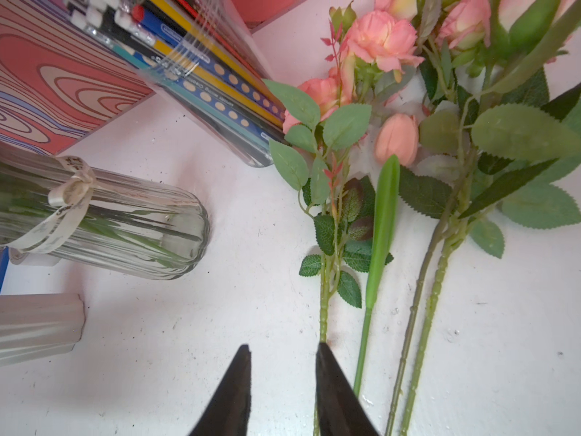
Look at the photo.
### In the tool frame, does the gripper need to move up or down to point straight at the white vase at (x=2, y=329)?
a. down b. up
a

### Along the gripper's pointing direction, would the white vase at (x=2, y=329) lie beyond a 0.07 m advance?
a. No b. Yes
b

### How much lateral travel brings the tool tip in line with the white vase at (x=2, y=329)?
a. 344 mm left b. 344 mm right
a

